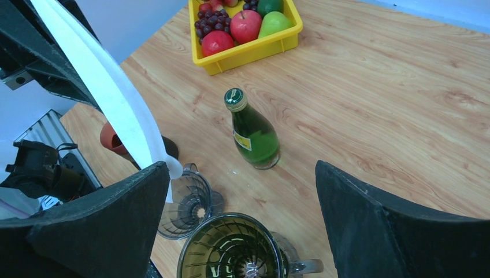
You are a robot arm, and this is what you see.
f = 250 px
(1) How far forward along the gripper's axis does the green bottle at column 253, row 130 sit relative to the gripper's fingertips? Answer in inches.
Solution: 5.9 inches
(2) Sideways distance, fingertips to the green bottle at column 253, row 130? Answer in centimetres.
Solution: right: 2.1 centimetres
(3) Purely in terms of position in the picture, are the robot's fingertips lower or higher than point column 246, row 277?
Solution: higher
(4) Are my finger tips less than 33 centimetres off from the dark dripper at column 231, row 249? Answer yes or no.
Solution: yes
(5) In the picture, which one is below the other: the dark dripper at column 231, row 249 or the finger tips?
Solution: the dark dripper at column 231, row 249
